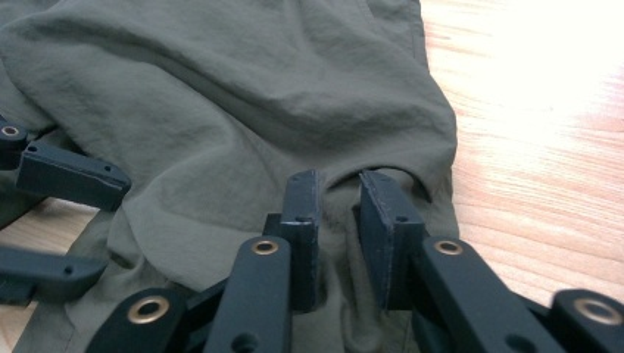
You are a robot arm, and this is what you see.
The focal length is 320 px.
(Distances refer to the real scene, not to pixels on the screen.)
the point at (62, 58) to the point at (275, 115) dist - 10.7 cm
more remote of the point at (62, 58) and the point at (156, 255) - the point at (62, 58)
depth of the point at (296, 103) - 15.7 cm
distance from camera to the point at (557, 81) - 21.8 cm
depth at the point at (275, 115) - 16.0 cm
